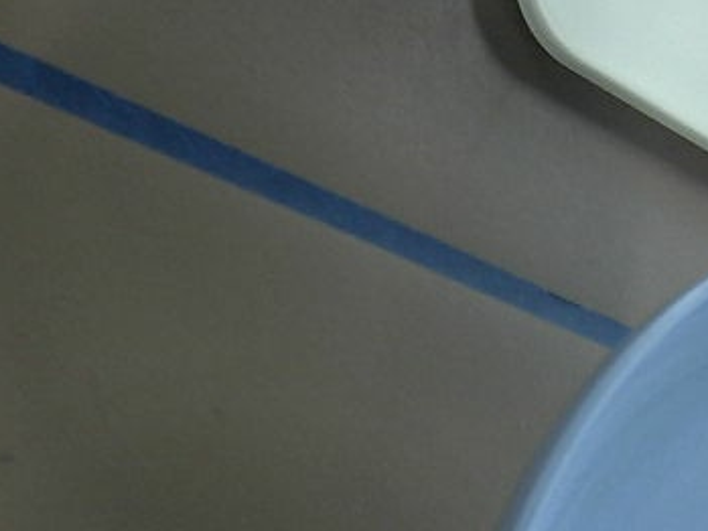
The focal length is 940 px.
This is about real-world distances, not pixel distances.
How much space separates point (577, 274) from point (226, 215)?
4.54 inches

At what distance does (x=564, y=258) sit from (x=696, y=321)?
0.396 feet

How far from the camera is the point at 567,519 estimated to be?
6.58 inches

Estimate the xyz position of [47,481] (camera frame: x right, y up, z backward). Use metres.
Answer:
(-0.074, -0.052, -0.227)

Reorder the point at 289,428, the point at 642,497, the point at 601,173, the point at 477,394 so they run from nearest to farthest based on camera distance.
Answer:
1. the point at 642,497
2. the point at 289,428
3. the point at 477,394
4. the point at 601,173

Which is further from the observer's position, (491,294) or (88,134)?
(491,294)

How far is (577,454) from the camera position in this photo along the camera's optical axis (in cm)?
16.2

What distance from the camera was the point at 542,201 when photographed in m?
0.292

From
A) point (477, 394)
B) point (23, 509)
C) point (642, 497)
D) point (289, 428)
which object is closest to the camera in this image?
point (642, 497)

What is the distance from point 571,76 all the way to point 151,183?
0.137 meters

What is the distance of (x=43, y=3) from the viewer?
0.232 metres

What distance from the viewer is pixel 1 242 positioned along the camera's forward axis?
0.226 m

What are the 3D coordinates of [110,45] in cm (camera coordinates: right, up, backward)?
(-6.0, 5.5, -23.8)

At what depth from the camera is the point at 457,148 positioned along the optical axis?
0.919 ft

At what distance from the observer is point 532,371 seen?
0.289 meters

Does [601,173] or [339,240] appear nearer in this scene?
[339,240]

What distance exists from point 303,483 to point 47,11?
13.7cm

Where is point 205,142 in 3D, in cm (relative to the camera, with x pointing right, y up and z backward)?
(-3.8, 3.2, -24.8)

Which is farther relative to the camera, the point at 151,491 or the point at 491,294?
the point at 491,294

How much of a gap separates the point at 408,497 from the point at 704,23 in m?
0.187

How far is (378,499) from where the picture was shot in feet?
0.871

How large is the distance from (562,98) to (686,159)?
0.054m

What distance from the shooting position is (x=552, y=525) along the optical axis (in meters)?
0.161
